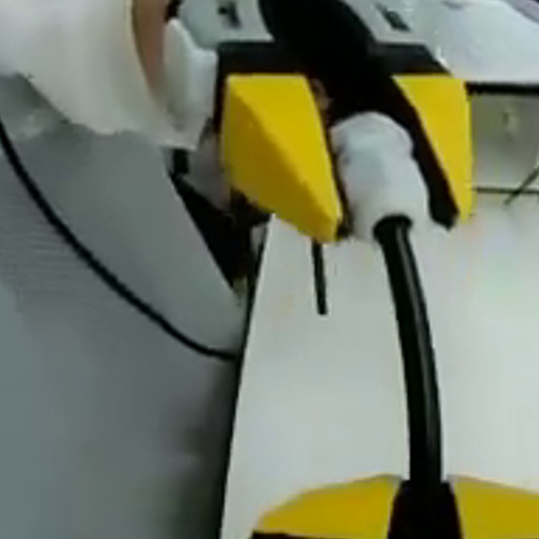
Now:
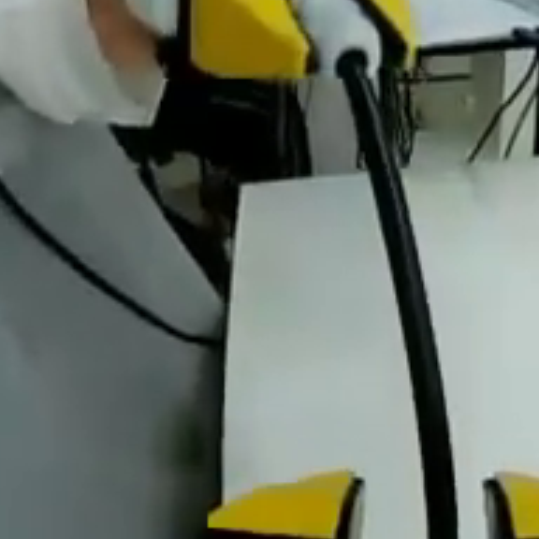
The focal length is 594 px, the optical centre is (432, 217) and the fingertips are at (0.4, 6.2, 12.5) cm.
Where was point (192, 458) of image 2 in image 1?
[198, 472]
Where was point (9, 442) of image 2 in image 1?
[16, 452]
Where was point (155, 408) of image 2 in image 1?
[165, 420]
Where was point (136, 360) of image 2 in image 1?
[150, 370]
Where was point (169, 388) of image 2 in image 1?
[182, 401]
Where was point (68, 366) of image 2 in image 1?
[82, 377]
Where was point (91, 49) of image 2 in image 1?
[134, 66]
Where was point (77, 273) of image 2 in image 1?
[99, 278]
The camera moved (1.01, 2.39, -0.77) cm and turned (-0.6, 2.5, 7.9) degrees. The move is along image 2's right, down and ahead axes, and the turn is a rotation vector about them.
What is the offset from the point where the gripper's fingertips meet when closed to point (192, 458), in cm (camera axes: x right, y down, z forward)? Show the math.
In image 1: (198, 472)
Lens distortion: too large to triangulate
Depth ≈ 30.8 cm
Right of the camera ≈ -14.1 cm
Down from the camera ≈ 14.2 cm
From the fingertips = (right, down, depth) − fingertips = (-14.1, 14.2, 30.8) − (0.4, 6.2, 12.5) = (-14.5, 8.0, 18.3) cm
If I closed now, would that point be between the fingertips? no
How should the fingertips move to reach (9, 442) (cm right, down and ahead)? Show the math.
In image 1: (16, 452)
Lens distortion: too large to triangulate
Depth ≈ 19.0 cm
Right of the camera ≈ -17.8 cm
Down from the camera ≈ 9.5 cm
From the fingertips = (right, down, depth) − fingertips = (-17.8, 9.5, 19.0) − (0.4, 6.2, 12.5) = (-18.2, 3.3, 6.5) cm
If I closed now, would that point be between the fingertips? no
